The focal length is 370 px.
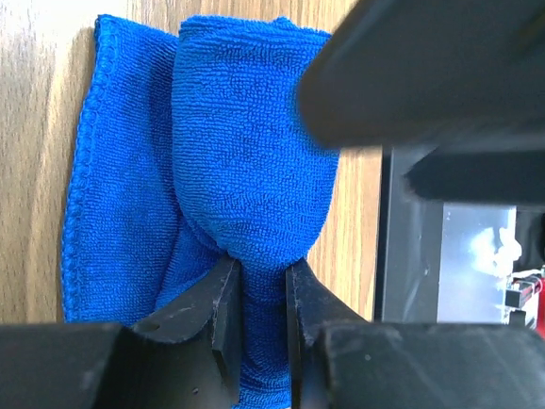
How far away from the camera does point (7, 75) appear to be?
0.357ft

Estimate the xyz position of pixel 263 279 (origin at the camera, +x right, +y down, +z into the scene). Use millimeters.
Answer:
(-3, 24, 119)

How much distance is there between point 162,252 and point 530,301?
853 millimetres

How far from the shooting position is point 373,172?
0.279m

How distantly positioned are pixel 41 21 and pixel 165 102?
1.77 inches

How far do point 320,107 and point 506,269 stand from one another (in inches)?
27.44

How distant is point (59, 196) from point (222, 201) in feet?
0.175

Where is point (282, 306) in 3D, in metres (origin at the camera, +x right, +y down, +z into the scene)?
(0.003, 0.034, 0.122)

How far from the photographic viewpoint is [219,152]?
0.374ft

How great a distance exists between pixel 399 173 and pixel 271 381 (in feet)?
0.767

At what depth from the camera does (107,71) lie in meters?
0.126

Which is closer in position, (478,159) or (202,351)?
(202,351)

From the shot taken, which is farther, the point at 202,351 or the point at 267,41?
the point at 267,41

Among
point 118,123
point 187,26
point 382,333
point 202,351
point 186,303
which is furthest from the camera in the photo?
point 118,123

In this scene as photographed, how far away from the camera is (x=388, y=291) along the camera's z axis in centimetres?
30.3

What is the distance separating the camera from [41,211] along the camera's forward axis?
11.6 centimetres

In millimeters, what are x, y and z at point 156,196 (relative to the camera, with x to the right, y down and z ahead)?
(-45, -3, 144)

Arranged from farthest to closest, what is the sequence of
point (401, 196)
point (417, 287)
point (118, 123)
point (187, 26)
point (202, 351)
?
1. point (417, 287)
2. point (401, 196)
3. point (118, 123)
4. point (187, 26)
5. point (202, 351)

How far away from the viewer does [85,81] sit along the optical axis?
0.410 feet

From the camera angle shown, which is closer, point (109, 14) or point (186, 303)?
point (186, 303)

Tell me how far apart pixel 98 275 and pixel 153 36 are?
0.290 ft

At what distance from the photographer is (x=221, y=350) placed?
0.082 metres

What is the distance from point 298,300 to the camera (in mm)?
90
